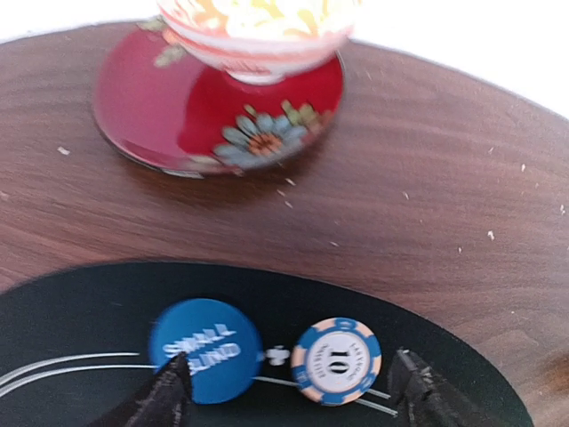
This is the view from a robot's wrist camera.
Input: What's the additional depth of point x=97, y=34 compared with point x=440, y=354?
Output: 0.057 m.
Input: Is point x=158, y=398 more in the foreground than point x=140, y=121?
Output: Yes.
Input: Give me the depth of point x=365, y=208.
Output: 0.163 m.
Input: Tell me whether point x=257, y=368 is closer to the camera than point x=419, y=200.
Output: Yes.
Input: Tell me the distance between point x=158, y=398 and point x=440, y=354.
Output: 0.138 m.
